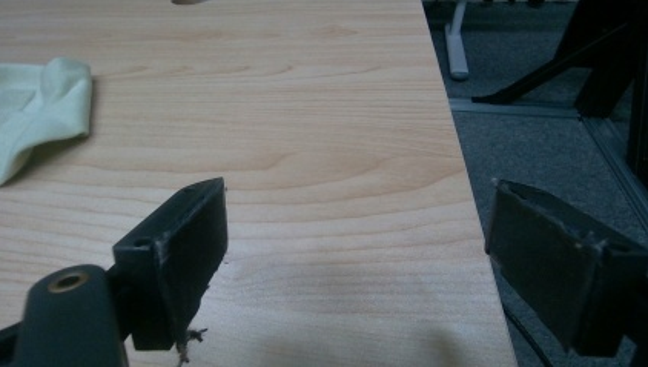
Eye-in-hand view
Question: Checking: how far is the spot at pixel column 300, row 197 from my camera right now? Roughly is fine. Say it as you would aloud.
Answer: Six inches

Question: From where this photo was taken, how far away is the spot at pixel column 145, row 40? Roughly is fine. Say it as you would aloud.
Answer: Twelve inches

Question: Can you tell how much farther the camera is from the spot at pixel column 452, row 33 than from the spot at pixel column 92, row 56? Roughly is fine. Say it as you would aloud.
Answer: Forty-eight inches

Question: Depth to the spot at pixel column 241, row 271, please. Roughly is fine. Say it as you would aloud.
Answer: Five inches

